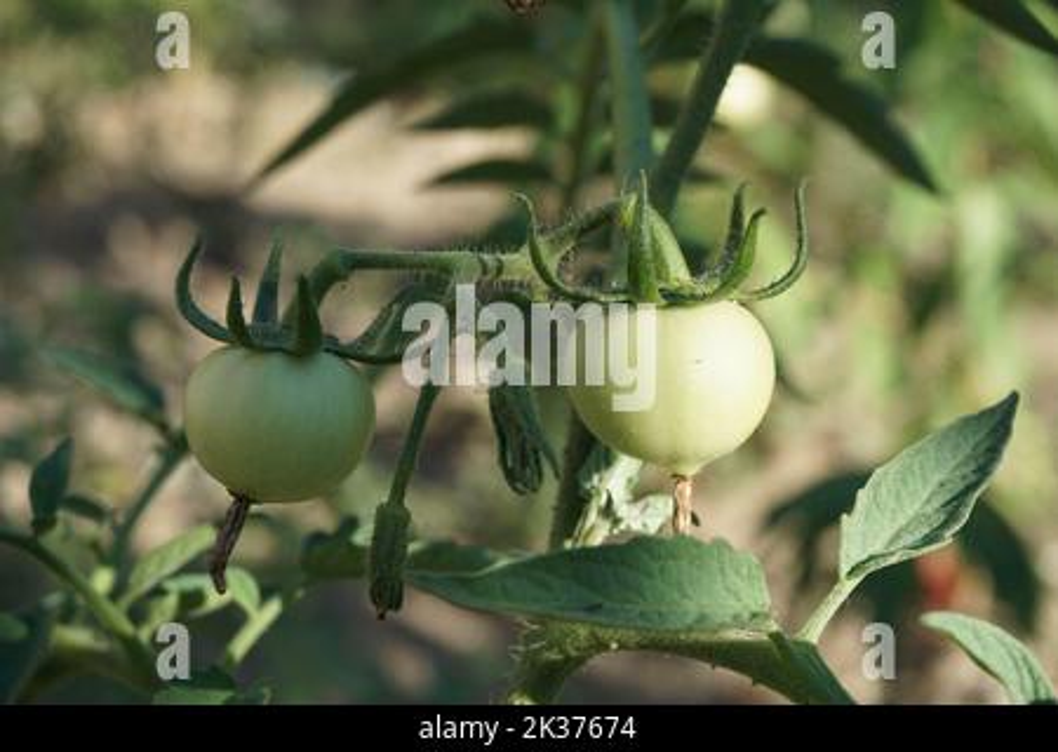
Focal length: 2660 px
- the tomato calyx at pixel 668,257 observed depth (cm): 41.7
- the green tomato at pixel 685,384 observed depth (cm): 41.3
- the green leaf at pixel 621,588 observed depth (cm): 37.9
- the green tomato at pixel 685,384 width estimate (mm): 32
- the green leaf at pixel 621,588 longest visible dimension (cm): 5.1
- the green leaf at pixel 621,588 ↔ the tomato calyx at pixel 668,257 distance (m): 0.063
